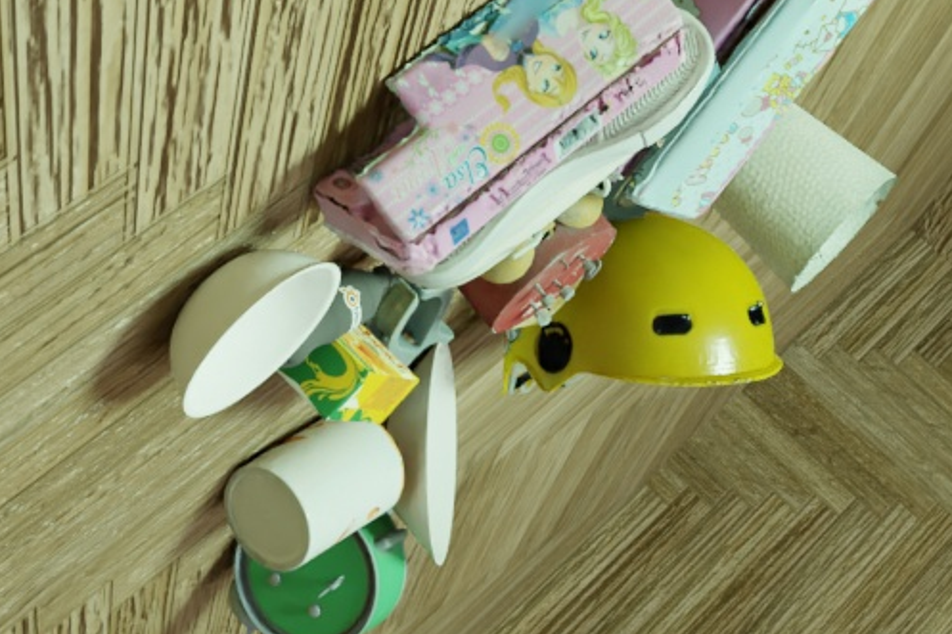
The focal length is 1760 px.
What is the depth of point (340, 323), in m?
1.040
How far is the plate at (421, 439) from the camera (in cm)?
135.6
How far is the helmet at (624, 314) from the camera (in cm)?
138.1
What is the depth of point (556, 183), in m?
1.046
